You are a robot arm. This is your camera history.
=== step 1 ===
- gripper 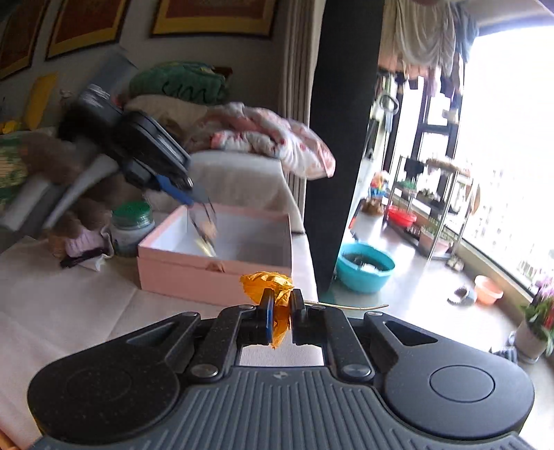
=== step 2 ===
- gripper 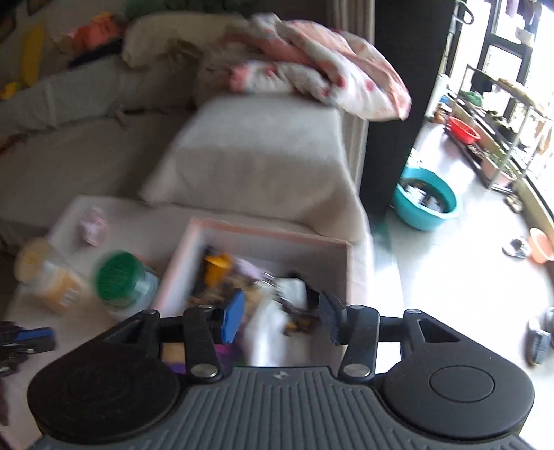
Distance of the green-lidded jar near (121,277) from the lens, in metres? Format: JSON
{"value_m": 0.24}
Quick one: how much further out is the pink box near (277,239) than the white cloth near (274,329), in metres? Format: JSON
{"value_m": 0.06}
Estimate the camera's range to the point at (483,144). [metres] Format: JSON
{"value_m": 1.70}
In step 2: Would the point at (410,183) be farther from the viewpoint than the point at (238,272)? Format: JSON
{"value": true}
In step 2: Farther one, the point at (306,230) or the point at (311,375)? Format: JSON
{"value": "point at (306,230)"}
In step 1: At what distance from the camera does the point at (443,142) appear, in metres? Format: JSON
{"value_m": 2.26}
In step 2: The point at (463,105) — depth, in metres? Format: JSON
{"value_m": 2.06}
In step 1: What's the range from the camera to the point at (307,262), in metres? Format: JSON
{"value_m": 0.47}
